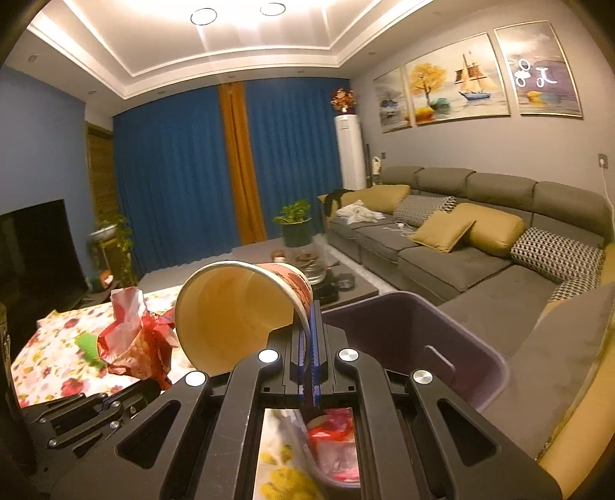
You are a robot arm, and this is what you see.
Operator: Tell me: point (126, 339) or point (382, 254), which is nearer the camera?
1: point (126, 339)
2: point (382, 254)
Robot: 1
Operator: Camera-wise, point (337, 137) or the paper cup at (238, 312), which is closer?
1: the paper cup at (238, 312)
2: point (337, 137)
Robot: 1
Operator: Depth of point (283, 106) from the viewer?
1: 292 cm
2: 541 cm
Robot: 1
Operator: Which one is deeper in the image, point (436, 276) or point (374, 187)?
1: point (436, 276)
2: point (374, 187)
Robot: 2
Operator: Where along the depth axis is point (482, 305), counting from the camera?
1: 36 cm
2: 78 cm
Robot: 2
